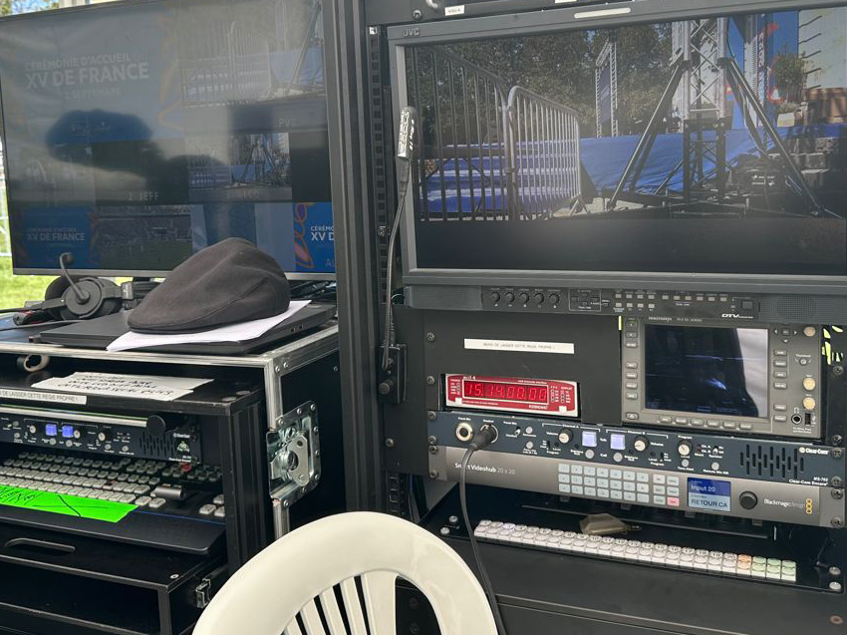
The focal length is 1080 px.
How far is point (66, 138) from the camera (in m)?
1.967
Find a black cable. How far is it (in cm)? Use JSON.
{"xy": [390, 266], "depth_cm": 134.9}
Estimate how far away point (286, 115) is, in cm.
179.7
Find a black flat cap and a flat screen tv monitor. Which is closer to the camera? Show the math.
Black flat cap: pixel (215, 291), depth ≈ 147.3 cm
Flat screen tv monitor: pixel (643, 142), depth ≈ 123.2 cm
Depths: 123.2 < 147.3
Closer: flat screen tv monitor
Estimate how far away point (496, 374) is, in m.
1.358
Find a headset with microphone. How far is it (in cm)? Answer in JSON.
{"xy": [74, 297], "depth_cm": 167.5}
